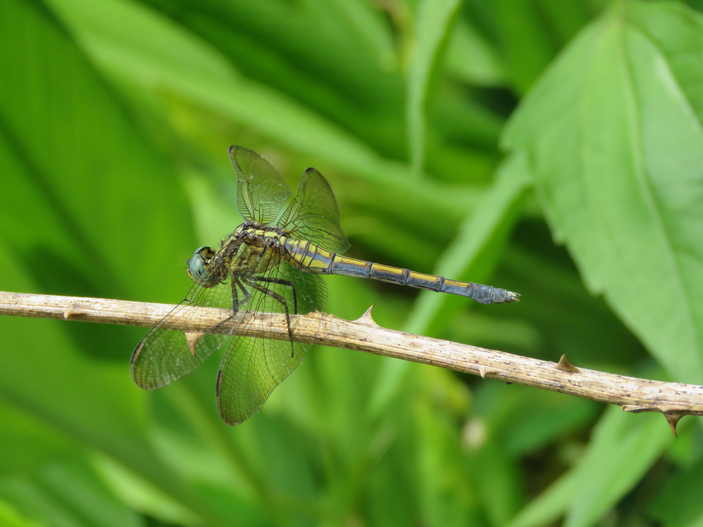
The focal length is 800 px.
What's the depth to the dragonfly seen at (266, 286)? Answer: Roughly 10.0 centimetres from the viewpoint.
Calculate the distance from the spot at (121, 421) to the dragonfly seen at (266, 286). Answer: Roughly 3.5 centimetres.
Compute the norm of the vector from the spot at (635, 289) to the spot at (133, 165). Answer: 7.0 centimetres or so.
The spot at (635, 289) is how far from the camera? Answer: Depth: 9.2 centimetres.
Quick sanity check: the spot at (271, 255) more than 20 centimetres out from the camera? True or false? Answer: false
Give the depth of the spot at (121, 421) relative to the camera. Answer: Close to 11.7 centimetres.
